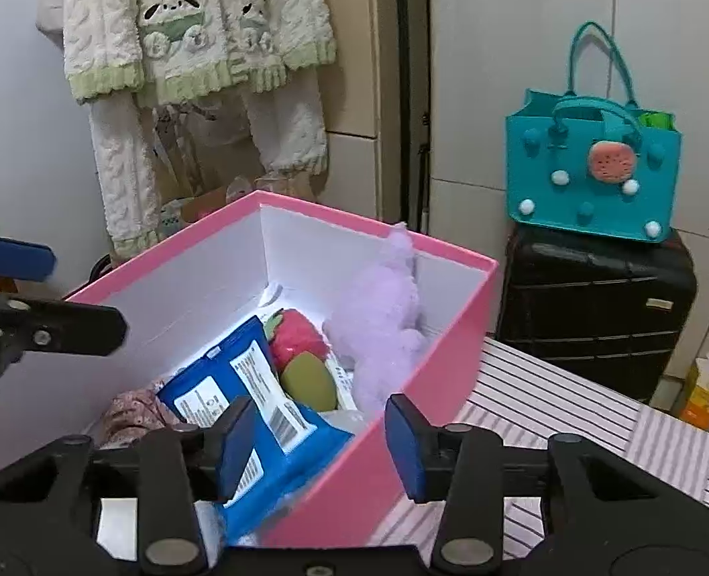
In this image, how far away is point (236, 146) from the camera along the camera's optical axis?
4.331 ft

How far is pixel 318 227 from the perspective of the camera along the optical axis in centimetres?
36.7

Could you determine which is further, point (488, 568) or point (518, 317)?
point (518, 317)

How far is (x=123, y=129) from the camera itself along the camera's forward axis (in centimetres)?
80.8

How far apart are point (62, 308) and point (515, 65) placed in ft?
2.961

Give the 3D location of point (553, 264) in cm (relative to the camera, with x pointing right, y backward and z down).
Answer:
(32.8, -77.9, -4.0)

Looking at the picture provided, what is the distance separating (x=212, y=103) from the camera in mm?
1222

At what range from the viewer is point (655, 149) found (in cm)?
65.7

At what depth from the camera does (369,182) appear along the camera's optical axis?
1.234 m

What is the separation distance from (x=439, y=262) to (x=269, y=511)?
0.607 feet

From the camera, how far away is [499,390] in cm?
35.8

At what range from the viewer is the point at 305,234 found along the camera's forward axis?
0.378 metres

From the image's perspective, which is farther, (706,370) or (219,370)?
(706,370)

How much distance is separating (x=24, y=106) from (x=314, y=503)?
137.9 cm

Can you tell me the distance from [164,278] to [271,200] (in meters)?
0.106

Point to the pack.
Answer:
(233, 393)

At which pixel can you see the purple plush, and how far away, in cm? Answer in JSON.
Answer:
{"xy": [379, 313], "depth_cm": 30.6}

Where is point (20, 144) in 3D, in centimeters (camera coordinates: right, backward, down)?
(-90.2, -110.4, -39.9)

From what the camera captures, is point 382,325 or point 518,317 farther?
point 518,317

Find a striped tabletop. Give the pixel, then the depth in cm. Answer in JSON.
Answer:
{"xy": [676, 468], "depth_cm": 28.2}
